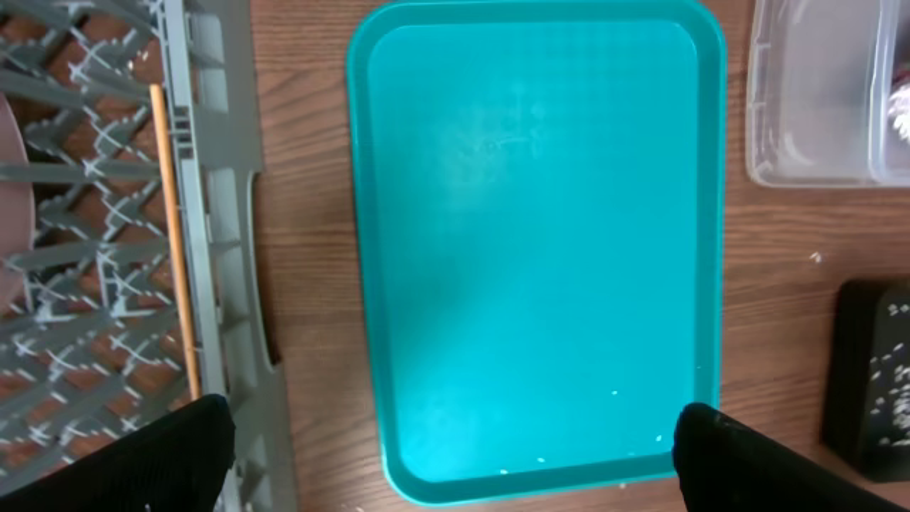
approach-axis distance from the gripper tips to the teal tray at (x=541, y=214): 11.5 inches
depth at the dish rack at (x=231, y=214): 11.9 inches
